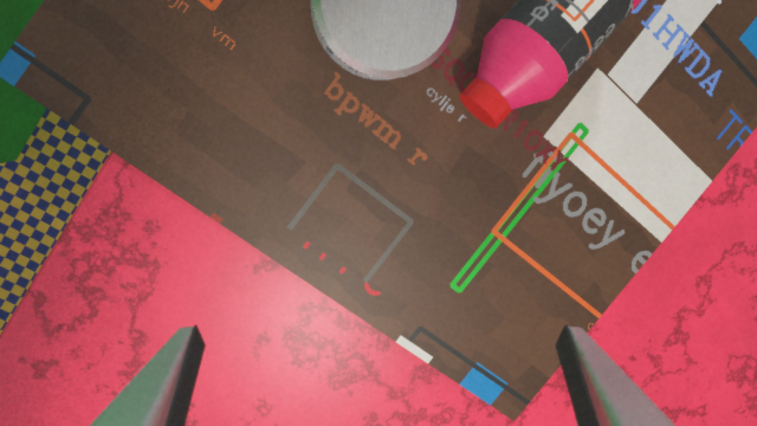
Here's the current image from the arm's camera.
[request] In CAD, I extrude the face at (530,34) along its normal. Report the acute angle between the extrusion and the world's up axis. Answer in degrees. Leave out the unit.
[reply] 31
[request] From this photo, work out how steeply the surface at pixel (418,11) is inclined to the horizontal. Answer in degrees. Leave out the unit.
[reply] 0
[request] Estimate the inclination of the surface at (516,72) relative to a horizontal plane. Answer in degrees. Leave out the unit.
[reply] 34
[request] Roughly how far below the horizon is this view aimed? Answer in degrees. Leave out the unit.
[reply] 74
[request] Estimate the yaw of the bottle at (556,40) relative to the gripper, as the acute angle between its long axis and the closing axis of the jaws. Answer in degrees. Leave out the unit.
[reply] 47
